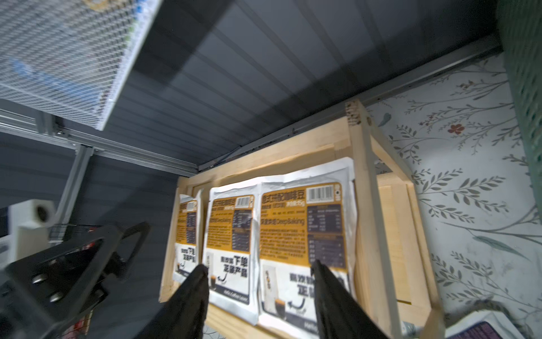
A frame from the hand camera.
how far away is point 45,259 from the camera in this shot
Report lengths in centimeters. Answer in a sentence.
Relative to the camera, point 45,259 sits at a depth of 17.9 centimeters.
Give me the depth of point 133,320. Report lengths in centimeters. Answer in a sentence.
From the viewpoint of this photo, point 133,320 is 62.6 centimeters away.
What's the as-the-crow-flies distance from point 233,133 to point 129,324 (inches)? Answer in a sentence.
The 3D distance between point 233,133 and point 129,324 comes to 26.3 inches.
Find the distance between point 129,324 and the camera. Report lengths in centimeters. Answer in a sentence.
The distance between the lens and point 129,324 is 61.7 centimeters.
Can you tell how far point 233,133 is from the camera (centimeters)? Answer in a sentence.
The camera is separated from point 233,133 by 60.9 centimeters.
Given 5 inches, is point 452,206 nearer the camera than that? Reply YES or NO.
NO
